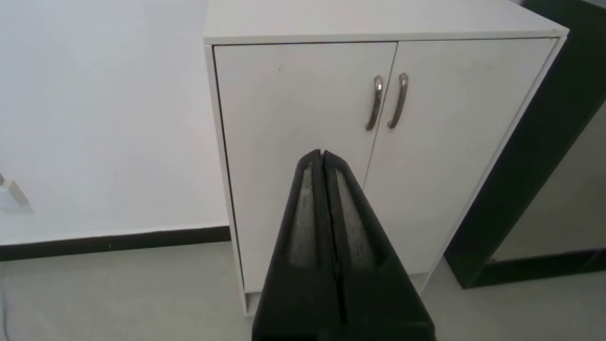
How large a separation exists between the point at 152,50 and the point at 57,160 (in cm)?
38.4

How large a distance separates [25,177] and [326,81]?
81.0 centimetres

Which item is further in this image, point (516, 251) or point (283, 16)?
point (516, 251)

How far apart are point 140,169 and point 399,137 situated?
0.644 m

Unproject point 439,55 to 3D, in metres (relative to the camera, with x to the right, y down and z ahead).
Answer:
(0.190, -0.161, 0.483)

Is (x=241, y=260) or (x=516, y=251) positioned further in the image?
(x=516, y=251)

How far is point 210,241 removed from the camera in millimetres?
1077

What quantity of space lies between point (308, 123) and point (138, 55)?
40.6 centimetres

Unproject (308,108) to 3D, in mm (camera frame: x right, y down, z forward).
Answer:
(7, -90, 493)

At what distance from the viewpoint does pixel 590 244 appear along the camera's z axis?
3.352 ft

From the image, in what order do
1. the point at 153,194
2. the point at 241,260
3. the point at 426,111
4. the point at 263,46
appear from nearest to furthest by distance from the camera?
the point at 263,46 → the point at 426,111 → the point at 241,260 → the point at 153,194

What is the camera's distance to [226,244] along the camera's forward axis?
107.2 cm

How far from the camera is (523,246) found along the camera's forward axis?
3.023 ft

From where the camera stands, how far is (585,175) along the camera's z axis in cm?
74.8

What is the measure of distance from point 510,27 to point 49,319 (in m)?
1.222

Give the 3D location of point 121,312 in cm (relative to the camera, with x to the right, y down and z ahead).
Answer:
(-50.2, 39.3, 91.5)

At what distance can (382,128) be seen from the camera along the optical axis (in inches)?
21.69

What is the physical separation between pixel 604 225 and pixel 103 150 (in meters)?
1.343

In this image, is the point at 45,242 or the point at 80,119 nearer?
the point at 80,119

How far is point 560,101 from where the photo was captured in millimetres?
665

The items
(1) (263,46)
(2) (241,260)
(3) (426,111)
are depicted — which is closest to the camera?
(1) (263,46)

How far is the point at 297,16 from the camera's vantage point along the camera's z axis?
0.460 meters

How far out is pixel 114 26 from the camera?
63.2cm
